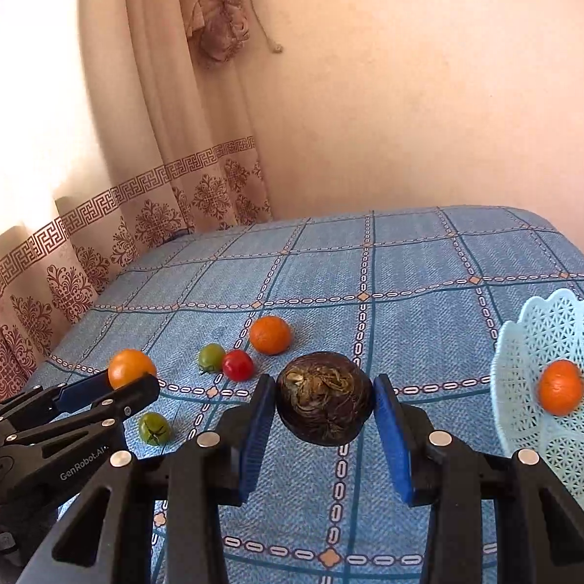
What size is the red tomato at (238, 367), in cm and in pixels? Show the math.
True size ≈ 2.9 cm
Endpoints: (238, 349), (238, 381)
Apparent size = 381 - 349 = 32 px
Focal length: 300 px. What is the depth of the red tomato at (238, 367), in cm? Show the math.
Distance from the camera = focal length × true size / apparent size = 300 × 2.9 / 32 = 27.2 cm
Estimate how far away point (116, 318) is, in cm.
38.9
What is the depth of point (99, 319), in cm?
39.2
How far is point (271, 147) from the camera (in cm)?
106.0
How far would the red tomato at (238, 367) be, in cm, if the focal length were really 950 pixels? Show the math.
Distance from the camera = focal length × true size / apparent size = 950 × 2.9 / 32 = 86.1 cm
